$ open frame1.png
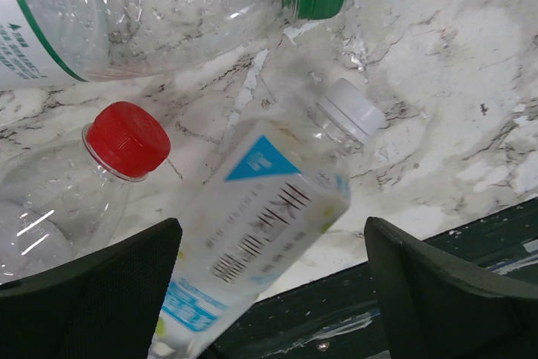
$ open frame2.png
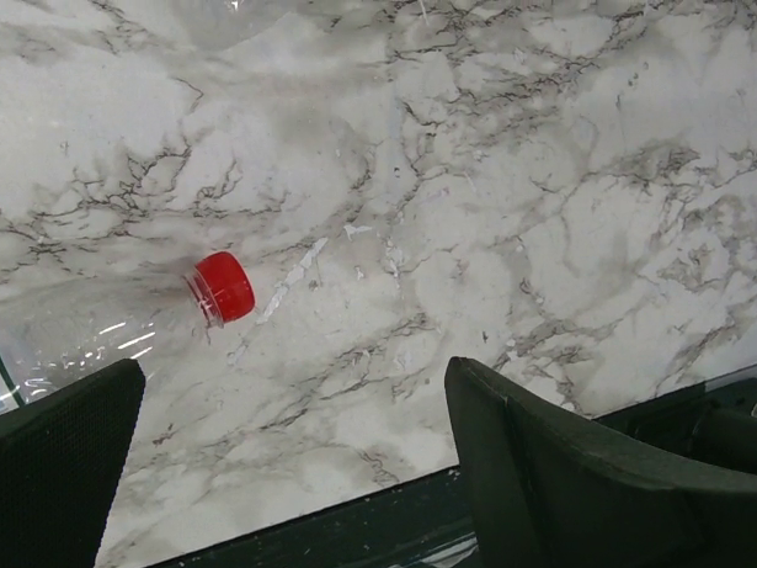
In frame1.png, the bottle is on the left.
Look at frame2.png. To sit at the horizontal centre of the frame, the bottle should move right.
